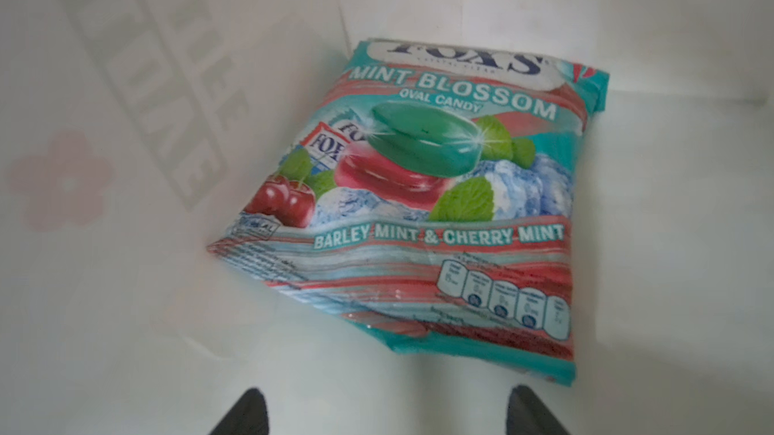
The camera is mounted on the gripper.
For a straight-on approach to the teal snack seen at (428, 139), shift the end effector 0.019 metres to the right and 0.022 metres up.
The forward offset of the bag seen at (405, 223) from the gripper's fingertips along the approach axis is 0.089 metres.
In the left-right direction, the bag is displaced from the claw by 0.007 metres to the right.
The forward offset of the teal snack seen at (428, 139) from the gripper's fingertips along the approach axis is 0.121 metres.
